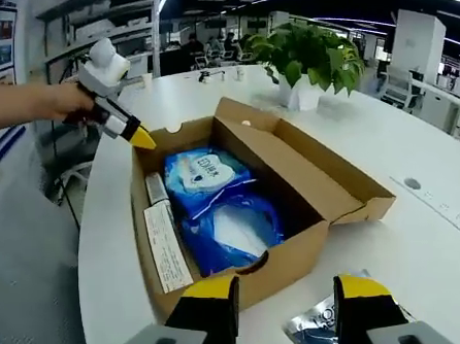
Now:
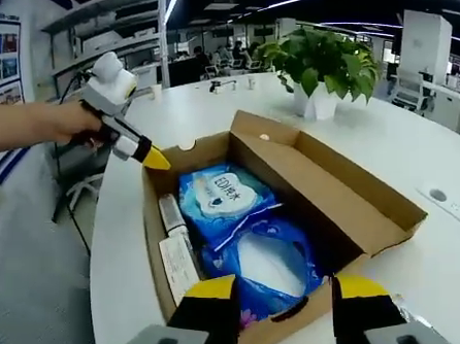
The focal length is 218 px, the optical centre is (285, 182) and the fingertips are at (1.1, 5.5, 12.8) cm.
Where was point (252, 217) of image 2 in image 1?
[228, 190]
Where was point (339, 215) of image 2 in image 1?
[307, 191]
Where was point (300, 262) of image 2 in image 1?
[268, 229]
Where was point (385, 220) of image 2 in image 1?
[349, 197]
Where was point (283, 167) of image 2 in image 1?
[261, 149]
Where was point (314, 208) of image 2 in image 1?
[285, 184]
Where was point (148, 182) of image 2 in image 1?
[136, 163]
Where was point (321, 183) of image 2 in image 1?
[295, 164]
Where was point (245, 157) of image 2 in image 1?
[227, 140]
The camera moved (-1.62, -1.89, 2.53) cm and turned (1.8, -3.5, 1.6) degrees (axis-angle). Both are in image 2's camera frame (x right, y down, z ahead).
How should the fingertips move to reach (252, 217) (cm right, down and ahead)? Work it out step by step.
Match in image 1: (228, 190)
Lens distortion: small
Corrected for the turn = (228, 190) rotated by (-1.8, 3.5, -1.6) degrees = (242, 198)
Parallax in y = 198 - 217 = -19 px
Pixels from centre = 198 - 182 = 16 px
Depth = (focal length * move down - pixels from centre * move ahead) / parallax = (218 * (-1.89) - 16 * 2.53) / (-19) = (-412.02 - 40.48) / (-19) = -452.5 / (-19) = 23.8 cm
Right of the camera = (x - centre x) * depth / focal length = (252 - 285) * 23.8 / 218 = -3.6 cm
Down from the camera = (y - centre y) * depth / focal length = (217 - 182) * 23.8 / 218 = 3.8 cm
From the fingertips = (right, down, depth) - fingertips = (-3.6, 3.8, 23.8) - (1.1, 5.5, 12.8) = (-4.7, -1.7, 11.0) cm
Between the fingers? no
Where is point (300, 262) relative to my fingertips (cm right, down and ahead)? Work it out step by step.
Match in image 1: (268, 229)
Lens distortion: too large to triangulate
Depth by eye: about 19.3 cm
Right of the camera: about 1.4 cm
Down from the camera: about 7.4 cm
From the fingertips = (right, down, depth) - fingertips = (1.4, 7.4, 19.3) - (1.1, 5.5, 12.8) = (0.3, 1.9, 6.5) cm
Between the fingers? no
